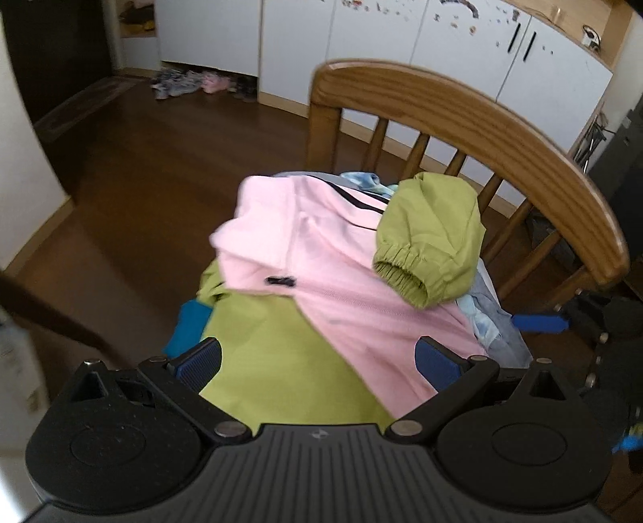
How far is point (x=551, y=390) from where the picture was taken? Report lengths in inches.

2.7 inches

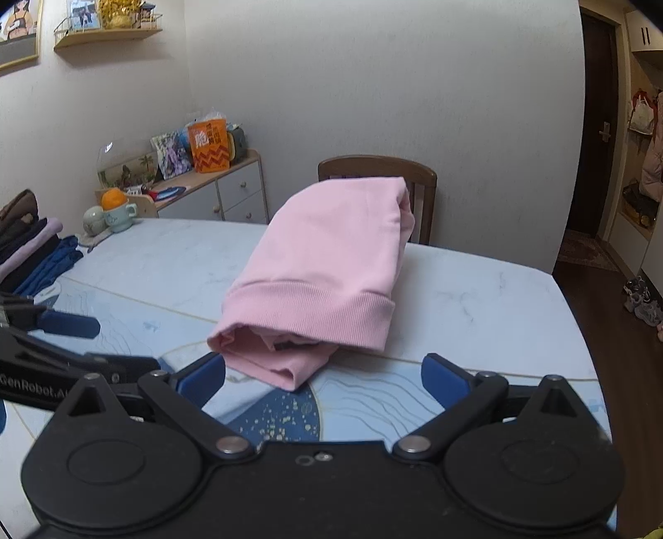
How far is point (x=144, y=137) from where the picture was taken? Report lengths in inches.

37.7 inches

